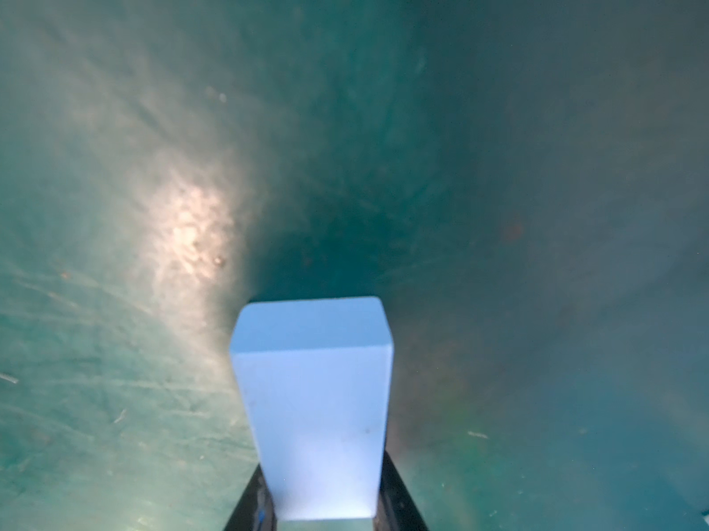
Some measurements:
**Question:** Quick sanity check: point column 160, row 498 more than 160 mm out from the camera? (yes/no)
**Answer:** no

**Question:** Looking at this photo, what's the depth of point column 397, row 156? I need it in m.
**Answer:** 0.050 m

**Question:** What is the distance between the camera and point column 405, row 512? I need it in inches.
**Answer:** 2.6 in

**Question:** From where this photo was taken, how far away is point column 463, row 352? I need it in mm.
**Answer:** 74 mm

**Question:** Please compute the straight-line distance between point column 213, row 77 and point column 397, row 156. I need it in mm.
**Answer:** 30 mm

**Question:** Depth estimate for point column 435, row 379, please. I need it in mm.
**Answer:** 78 mm

